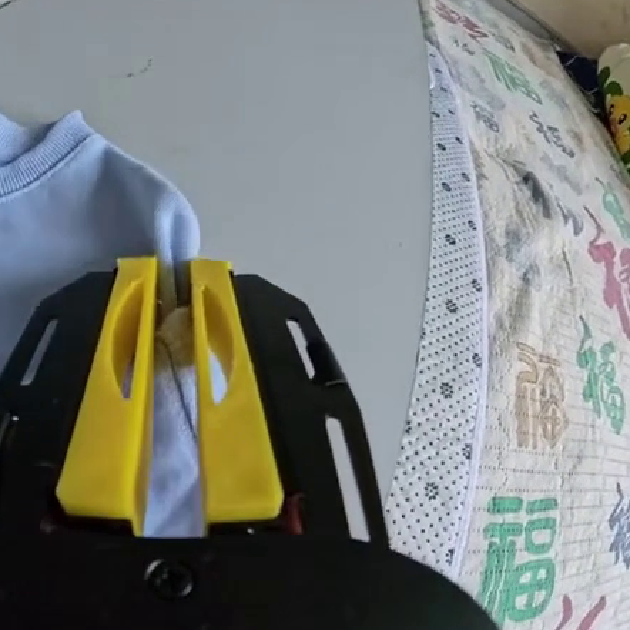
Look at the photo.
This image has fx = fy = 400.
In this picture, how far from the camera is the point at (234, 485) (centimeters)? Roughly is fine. 6 centimeters
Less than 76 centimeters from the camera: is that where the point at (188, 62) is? yes
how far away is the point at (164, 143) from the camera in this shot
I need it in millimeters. 282 millimeters
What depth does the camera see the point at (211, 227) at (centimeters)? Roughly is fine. 27 centimeters
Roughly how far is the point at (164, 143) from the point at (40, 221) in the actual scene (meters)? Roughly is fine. 0.13 meters
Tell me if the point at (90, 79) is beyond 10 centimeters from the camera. yes
